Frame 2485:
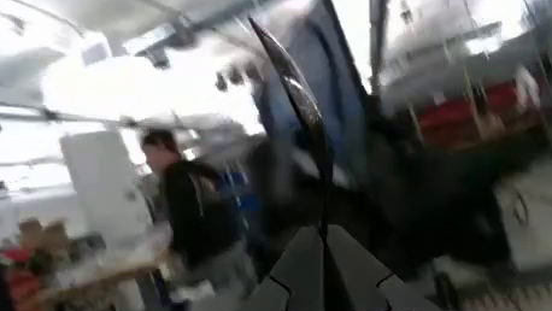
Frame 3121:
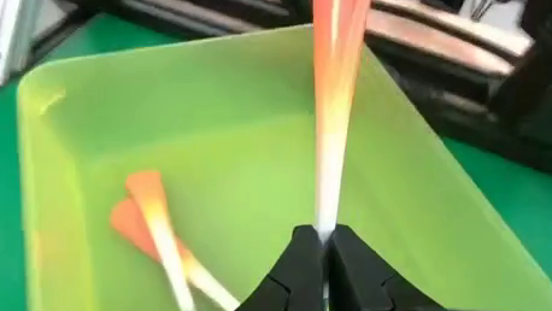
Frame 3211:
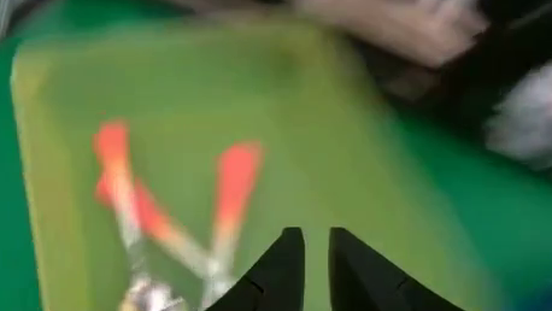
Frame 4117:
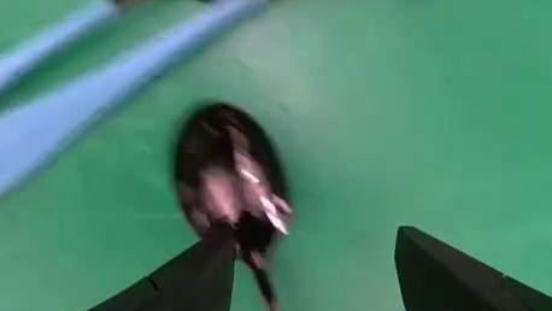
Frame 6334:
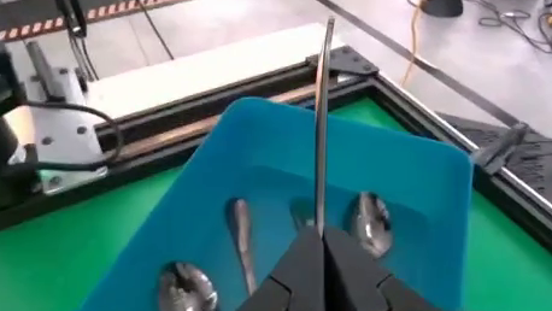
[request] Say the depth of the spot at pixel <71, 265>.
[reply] 0.29 metres
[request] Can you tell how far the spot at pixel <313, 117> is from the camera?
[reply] 0.34 metres
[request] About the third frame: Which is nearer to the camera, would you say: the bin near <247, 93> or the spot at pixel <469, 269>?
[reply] The spot at pixel <469, 269>
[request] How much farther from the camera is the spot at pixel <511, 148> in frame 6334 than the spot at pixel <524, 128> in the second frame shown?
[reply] 0.08 metres
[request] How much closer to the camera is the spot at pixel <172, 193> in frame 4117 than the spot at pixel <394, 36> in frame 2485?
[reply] 3.85 metres
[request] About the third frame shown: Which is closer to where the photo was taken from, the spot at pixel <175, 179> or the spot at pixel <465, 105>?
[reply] The spot at pixel <175, 179>
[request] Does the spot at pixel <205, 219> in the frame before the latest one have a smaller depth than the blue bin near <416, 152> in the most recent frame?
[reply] Yep
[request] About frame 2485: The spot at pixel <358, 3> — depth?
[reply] 3.67 metres
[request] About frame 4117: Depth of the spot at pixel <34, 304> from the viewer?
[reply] 0.13 metres
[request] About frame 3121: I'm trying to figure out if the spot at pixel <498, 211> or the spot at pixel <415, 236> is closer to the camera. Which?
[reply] The spot at pixel <415, 236>
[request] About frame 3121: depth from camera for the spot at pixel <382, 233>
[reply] 0.23 metres
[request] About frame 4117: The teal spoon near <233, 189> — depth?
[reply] 0.12 metres
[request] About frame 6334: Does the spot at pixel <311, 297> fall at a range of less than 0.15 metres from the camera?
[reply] Yep
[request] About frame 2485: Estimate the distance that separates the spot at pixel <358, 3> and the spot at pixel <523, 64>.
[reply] 1.78 metres
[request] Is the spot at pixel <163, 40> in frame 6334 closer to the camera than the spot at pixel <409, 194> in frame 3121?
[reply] Nope
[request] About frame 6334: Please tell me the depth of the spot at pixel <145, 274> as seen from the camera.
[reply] 0.24 metres
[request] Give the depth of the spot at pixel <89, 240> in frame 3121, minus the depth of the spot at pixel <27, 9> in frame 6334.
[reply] -2.14 metres
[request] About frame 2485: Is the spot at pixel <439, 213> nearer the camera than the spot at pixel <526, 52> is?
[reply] Yep
